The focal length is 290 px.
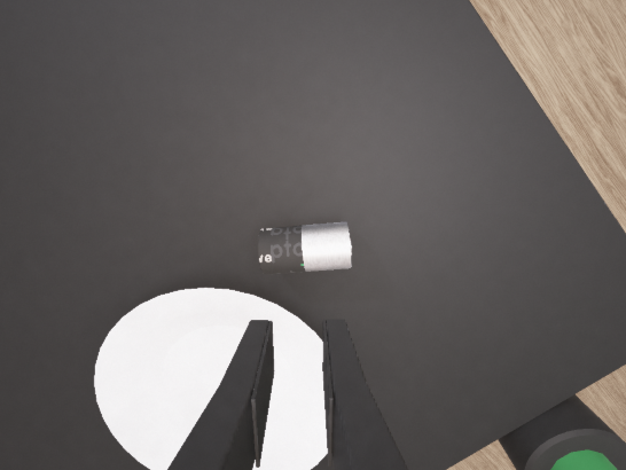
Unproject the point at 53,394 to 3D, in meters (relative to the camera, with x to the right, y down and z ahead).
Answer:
(-0.239, 0.146, 0.269)

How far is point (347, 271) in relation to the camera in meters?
0.23

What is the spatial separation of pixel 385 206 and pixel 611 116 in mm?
1344

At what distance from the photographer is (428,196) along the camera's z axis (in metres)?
0.21

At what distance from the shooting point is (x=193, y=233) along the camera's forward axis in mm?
222

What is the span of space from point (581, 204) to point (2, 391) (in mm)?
512

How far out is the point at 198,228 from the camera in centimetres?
22.0

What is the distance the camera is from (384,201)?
211mm

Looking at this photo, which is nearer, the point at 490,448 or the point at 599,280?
the point at 599,280

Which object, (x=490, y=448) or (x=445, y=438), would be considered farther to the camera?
(x=490, y=448)

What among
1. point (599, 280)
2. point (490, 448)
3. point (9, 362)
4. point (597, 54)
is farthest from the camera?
point (490, 448)

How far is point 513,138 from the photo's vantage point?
0.645 ft

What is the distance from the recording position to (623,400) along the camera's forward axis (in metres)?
1.35

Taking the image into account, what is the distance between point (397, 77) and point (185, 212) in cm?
17.7

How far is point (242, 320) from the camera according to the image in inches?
9.15

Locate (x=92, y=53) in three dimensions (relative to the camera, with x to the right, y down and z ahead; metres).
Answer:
(-0.146, -0.120, 0.189)

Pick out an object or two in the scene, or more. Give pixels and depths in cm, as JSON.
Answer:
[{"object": "battery", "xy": [304, 248], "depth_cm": 18.9}, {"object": "plate", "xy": [187, 367], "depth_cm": 25.1}]

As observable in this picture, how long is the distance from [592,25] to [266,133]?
1.35m
